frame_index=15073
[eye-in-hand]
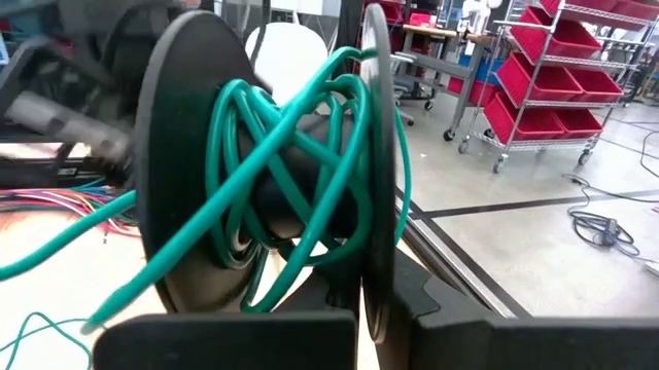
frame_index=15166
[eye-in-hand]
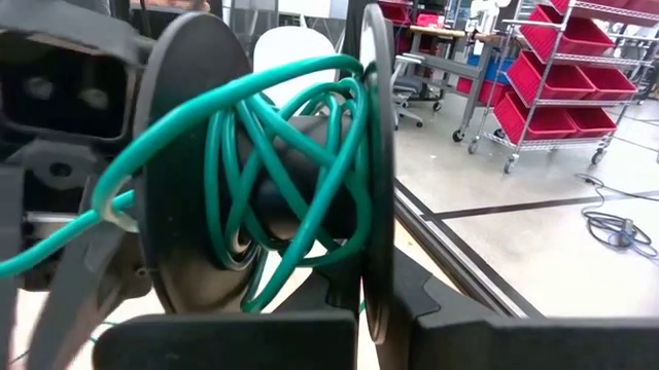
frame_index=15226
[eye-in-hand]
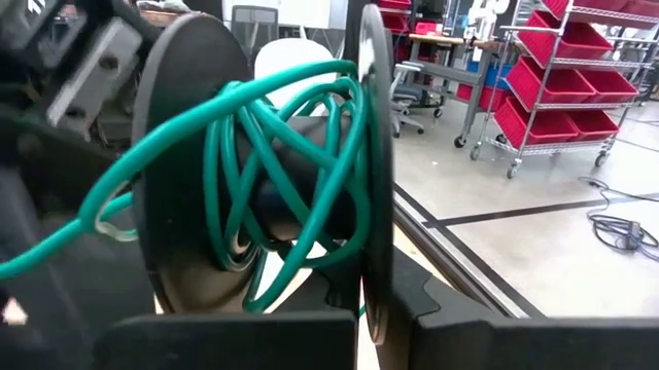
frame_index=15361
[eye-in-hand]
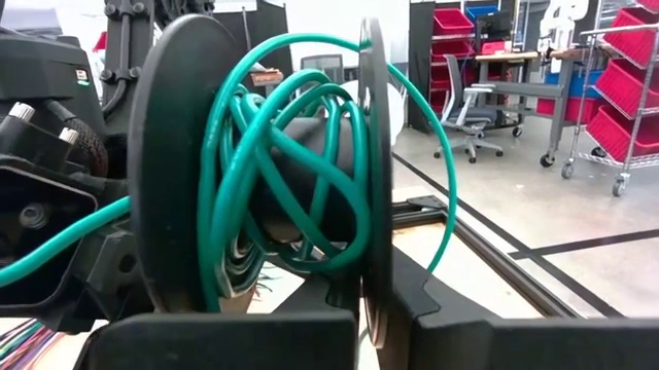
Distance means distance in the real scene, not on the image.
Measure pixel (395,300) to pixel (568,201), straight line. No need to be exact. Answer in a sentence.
In the real scene, pixel (395,300) and pixel (568,201) are separated by 9 ft, point to point.
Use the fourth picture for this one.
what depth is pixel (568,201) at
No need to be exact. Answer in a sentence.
The scene depth at pixel (568,201) is 8 ft.
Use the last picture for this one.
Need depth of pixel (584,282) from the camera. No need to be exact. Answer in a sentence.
Pixel (584,282) is at a depth of 5 ft.
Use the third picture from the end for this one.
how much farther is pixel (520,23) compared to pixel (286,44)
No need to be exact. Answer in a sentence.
Measured from the camera, pixel (520,23) sits behind pixel (286,44) by 3 ft.
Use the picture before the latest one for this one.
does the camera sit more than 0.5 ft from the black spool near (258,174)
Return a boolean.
False
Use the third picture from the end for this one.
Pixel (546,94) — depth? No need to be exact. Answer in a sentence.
The distance from the camera to pixel (546,94) is 8 ft.
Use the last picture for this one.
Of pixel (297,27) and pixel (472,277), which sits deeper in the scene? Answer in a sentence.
Of pixel (297,27) and pixel (472,277), the more remote from the camera is pixel (297,27).
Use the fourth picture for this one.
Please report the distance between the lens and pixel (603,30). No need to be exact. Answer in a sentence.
Seen from the camera, pixel (603,30) lies at a depth of 7 ft.
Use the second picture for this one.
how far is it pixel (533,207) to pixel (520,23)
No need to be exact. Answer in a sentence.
The segment joining pixel (533,207) and pixel (520,23) has a length of 5 ft.
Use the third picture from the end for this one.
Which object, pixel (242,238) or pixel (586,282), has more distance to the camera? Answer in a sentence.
Between pixel (586,282) and pixel (242,238), the one that lies farther from the camera is pixel (586,282).
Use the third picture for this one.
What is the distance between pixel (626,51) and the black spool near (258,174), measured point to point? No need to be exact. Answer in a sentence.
In the real scene, pixel (626,51) and the black spool near (258,174) are separated by 13 ft, point to point.
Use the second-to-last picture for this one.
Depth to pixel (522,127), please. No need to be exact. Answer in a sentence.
Pixel (522,127) lies at roughly 9 ft from the camera.
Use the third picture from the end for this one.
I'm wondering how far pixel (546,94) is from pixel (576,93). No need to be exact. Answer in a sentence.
In the real scene, pixel (576,93) and pixel (546,94) are separated by 1 ft, point to point.
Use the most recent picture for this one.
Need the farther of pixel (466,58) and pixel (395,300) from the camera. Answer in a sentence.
Comparing pixel (395,300) and pixel (466,58), the more distant object is pixel (466,58).
